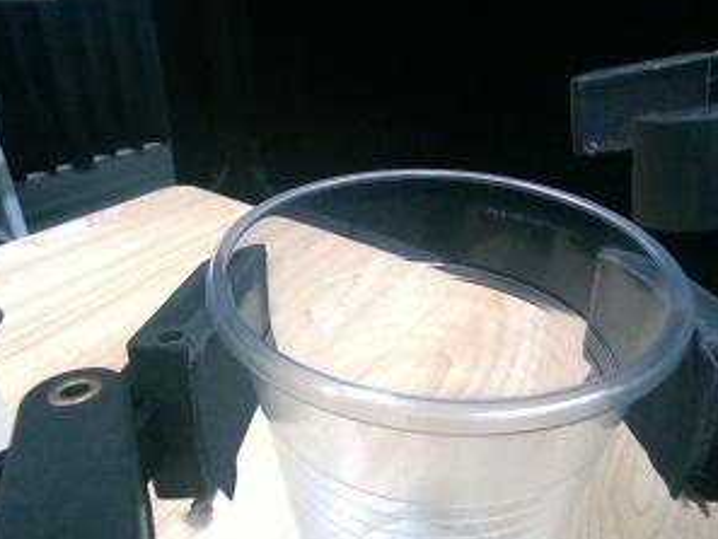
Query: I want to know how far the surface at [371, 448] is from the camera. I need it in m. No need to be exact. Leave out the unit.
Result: 0.06
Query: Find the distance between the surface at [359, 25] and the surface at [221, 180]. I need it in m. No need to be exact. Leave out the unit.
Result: 0.58
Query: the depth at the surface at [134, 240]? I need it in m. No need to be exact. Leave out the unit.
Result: 0.45
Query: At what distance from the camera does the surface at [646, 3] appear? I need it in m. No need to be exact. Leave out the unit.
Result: 0.77
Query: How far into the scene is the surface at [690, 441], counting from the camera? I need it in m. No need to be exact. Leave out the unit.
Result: 0.07
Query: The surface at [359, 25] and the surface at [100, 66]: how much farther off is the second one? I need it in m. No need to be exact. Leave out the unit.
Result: 1.07
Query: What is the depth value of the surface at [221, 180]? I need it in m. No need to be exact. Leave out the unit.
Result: 1.45
